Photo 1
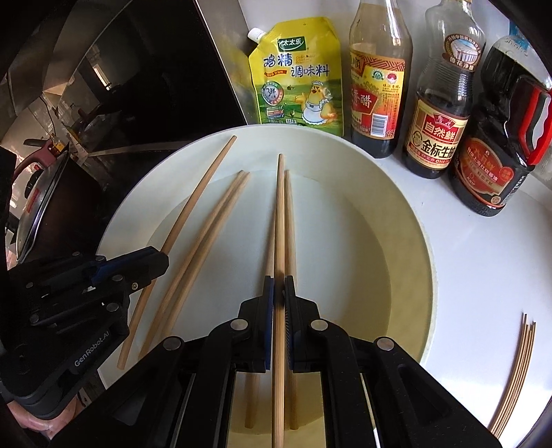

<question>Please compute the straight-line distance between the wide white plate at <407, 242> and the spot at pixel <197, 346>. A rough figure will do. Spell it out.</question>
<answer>thirteen centimetres</answer>
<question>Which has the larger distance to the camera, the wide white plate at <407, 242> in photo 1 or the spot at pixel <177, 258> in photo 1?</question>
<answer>the spot at pixel <177, 258> in photo 1</answer>
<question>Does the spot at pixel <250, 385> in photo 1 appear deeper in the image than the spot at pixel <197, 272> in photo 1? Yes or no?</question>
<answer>no</answer>
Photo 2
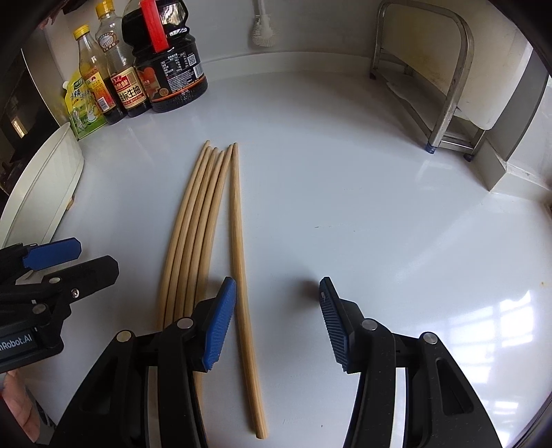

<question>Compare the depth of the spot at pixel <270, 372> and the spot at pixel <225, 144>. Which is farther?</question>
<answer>the spot at pixel <225, 144></answer>
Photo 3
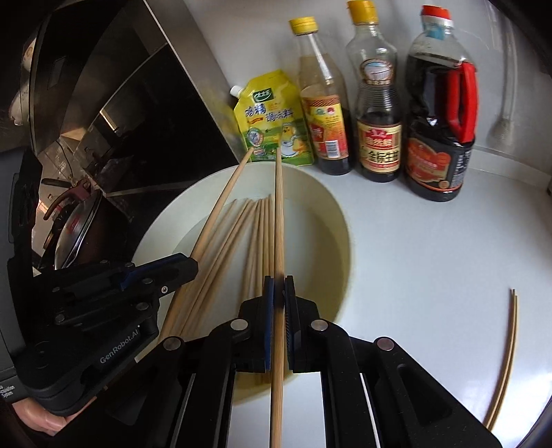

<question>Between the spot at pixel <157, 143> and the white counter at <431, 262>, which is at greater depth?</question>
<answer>the spot at pixel <157, 143></answer>
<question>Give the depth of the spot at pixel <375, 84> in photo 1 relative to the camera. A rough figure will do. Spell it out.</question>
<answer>fifteen centimetres</answer>
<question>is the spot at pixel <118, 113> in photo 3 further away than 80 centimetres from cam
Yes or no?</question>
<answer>no</answer>
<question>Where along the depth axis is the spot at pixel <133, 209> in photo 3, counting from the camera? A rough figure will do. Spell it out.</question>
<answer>fifty-three centimetres</answer>
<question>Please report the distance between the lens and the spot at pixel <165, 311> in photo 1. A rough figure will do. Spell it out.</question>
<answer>eighteen centimetres</answer>
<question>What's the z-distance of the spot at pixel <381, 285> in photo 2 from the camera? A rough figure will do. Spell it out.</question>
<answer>twelve centimetres</answer>
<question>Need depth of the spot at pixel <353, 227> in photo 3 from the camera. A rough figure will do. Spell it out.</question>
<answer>twenty-six centimetres</answer>
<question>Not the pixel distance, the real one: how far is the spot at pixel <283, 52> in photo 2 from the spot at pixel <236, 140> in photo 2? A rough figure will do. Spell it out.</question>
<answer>twenty-two centimetres</answer>
